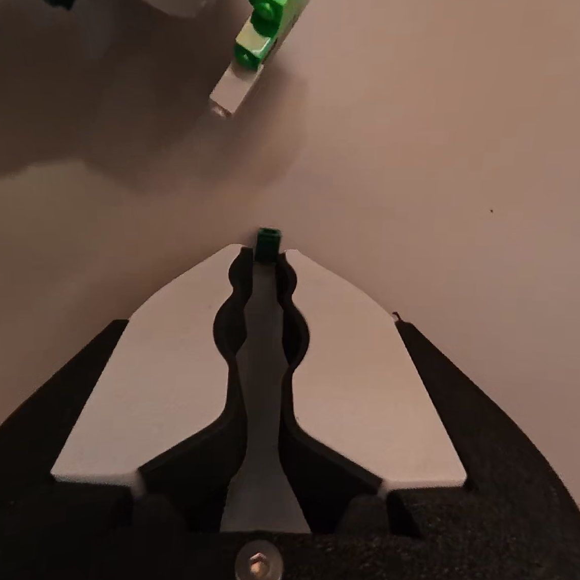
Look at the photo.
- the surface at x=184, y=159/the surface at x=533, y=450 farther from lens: surface at x=184, y=159
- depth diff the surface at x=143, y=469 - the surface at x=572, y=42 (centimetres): -9.0
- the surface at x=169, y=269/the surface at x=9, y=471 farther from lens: surface at x=169, y=269
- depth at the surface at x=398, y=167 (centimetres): 15.0
